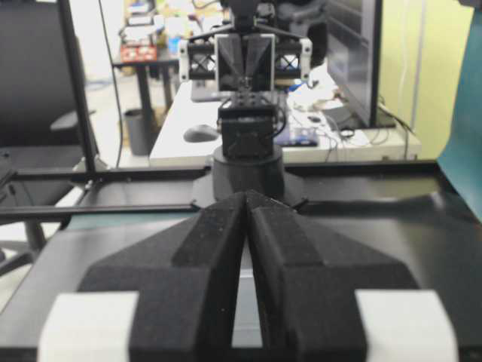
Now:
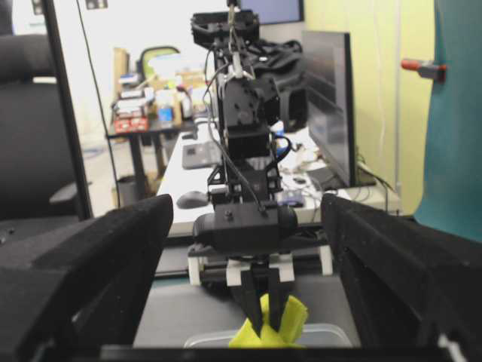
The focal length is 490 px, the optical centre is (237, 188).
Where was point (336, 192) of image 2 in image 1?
[352, 133]
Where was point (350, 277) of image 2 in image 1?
on the gripper
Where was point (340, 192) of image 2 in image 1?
[356, 133]
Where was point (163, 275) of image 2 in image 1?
[166, 209]
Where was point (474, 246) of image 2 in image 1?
on the gripper
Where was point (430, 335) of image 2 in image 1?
on the gripper
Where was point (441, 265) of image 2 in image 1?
on the gripper
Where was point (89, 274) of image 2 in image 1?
on the gripper
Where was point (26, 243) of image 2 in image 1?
on the gripper
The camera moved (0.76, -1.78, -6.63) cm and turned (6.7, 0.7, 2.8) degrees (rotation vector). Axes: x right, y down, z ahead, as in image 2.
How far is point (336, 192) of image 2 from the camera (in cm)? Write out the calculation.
In image 1: (352, 133)
Lens distortion: small
With the camera's turn undone = (352, 133) rotated by (-6.7, -0.7, -2.8) degrees = (344, 185)
Parallax in x = 344 − 336 = 8 px, too small to triangulate
Estimated depth ≈ 126.0 cm
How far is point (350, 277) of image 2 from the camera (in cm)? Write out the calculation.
In image 1: it moves with the camera, so can't triangulate
Estimated depth ≈ 12.9 cm
